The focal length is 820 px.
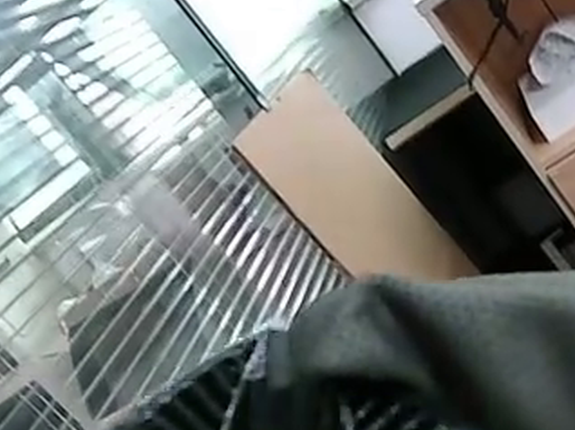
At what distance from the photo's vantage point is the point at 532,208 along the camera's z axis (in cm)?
199.3

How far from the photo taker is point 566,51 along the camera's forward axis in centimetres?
175.6

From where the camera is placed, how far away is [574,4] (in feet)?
6.18

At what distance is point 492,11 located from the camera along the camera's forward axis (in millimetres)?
1857
